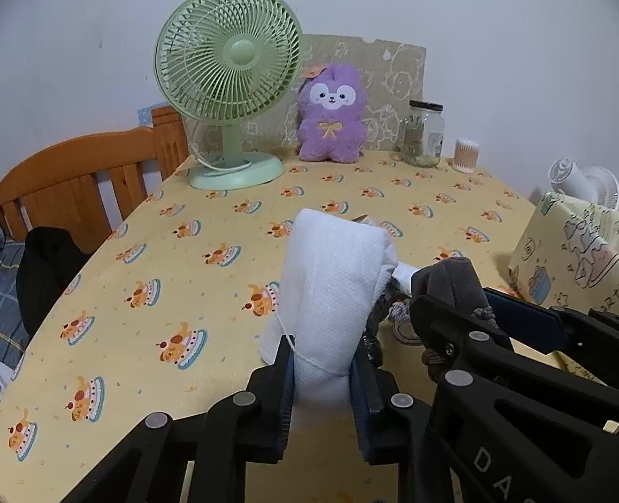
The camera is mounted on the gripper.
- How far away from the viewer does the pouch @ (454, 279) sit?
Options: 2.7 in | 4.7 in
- 4.7 in
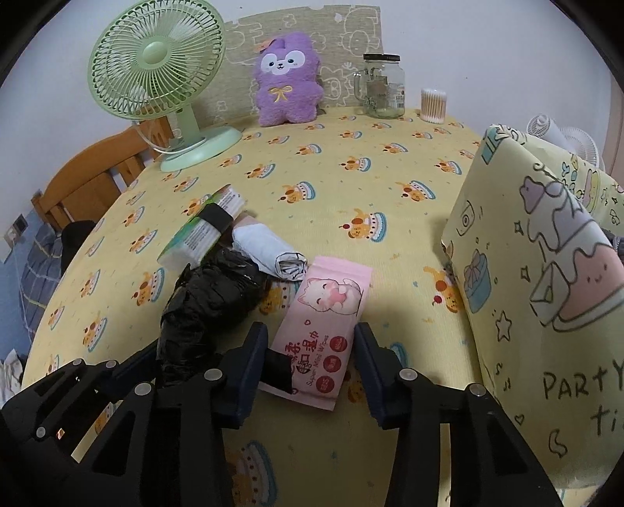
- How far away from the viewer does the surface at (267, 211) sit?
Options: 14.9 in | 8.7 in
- 8.7 in
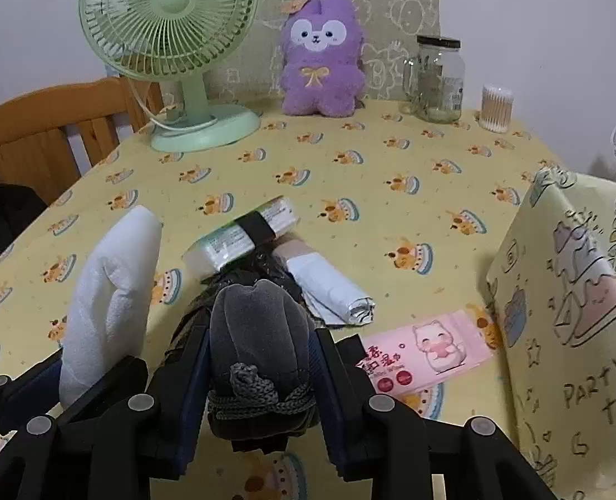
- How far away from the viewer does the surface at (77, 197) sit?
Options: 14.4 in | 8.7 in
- 14.4 in
